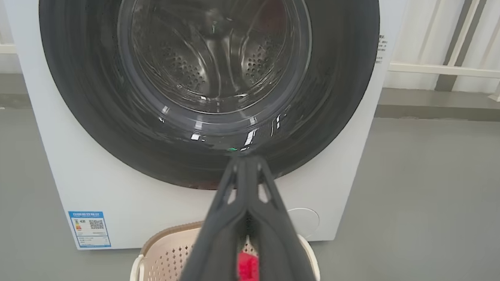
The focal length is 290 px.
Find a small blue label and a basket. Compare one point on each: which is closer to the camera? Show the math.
Small blue label: pixel (88, 221), depth ≈ 57.0 cm
Basket: pixel (157, 266), depth ≈ 51.3 cm
Comparison: 51.3 < 57.0
Answer: basket
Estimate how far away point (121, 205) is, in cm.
56.0
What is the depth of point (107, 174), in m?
0.523
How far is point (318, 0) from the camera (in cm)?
40.3
